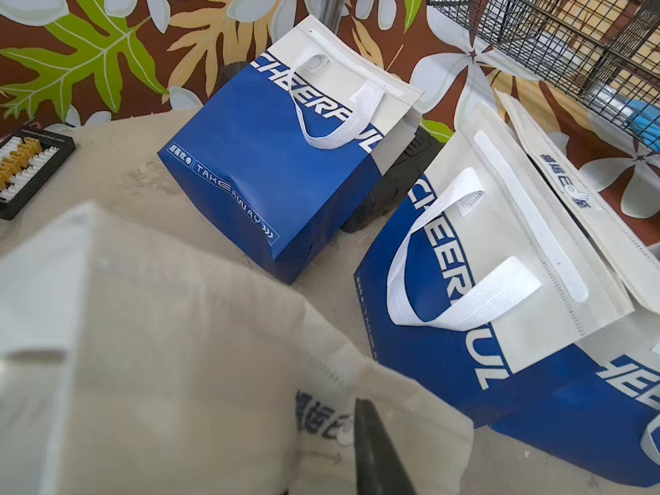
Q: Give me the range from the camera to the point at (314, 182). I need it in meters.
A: 0.367 m
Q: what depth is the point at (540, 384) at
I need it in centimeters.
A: 29.5 cm
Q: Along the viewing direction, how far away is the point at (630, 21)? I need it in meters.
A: 0.403 m
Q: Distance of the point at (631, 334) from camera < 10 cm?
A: No
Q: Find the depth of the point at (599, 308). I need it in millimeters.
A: 199 mm
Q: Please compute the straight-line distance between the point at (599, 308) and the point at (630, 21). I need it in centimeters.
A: 40.6 cm
